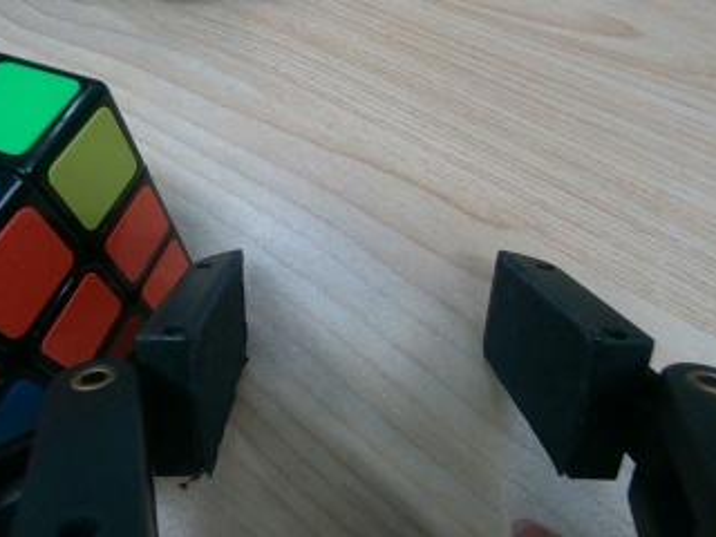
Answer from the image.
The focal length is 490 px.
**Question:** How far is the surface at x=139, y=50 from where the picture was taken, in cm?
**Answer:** Approximately 15.1 centimeters.

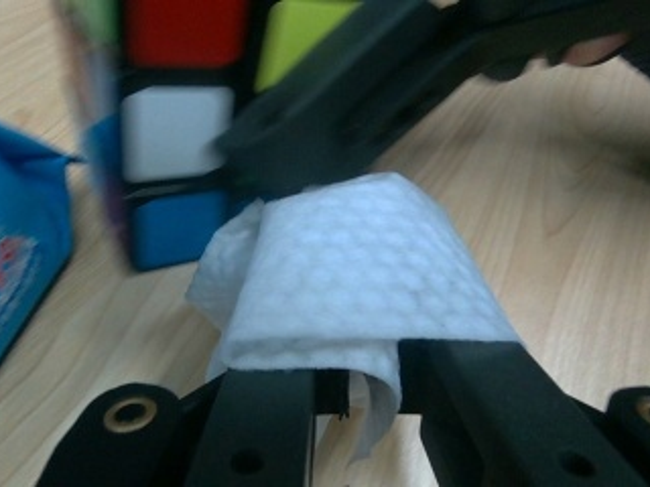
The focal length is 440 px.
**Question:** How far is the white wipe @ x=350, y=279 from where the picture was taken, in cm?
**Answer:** Approximately 7.4 centimeters.

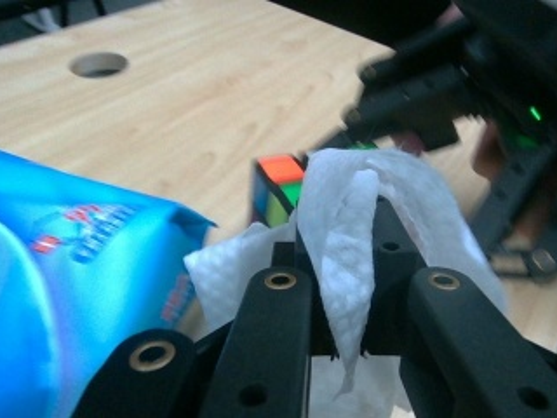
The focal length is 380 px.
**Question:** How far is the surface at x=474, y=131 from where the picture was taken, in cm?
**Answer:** Approximately 32.8 centimeters.

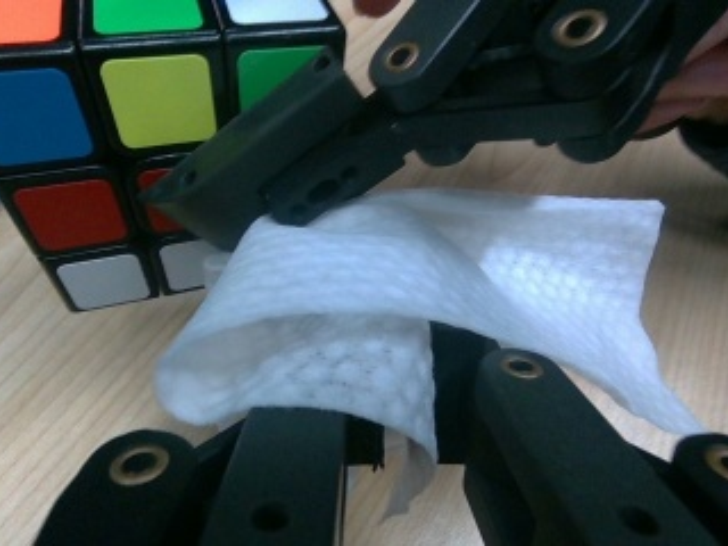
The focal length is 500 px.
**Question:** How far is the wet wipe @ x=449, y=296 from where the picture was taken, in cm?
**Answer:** Approximately 8.0 centimeters.

